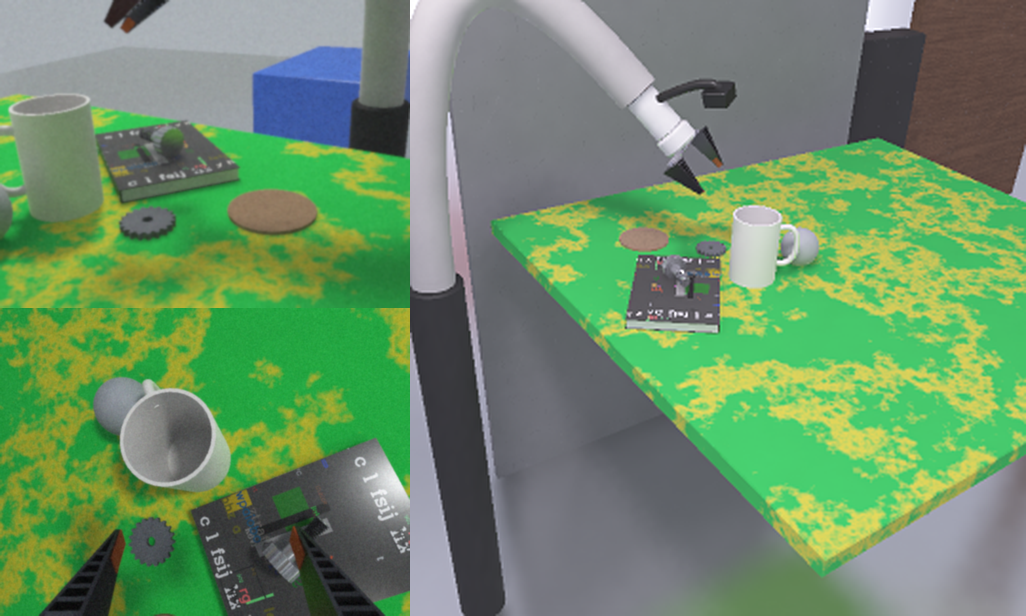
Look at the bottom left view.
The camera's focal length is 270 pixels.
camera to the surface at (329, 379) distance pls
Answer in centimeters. 30 centimeters.
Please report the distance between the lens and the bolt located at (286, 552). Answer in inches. 10 inches.
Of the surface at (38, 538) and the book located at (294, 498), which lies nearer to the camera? The book located at (294, 498).
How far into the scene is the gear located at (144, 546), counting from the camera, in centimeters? 31 centimeters.
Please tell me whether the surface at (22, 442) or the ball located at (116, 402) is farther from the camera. The surface at (22, 442).
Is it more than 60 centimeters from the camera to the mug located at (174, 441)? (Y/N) N.
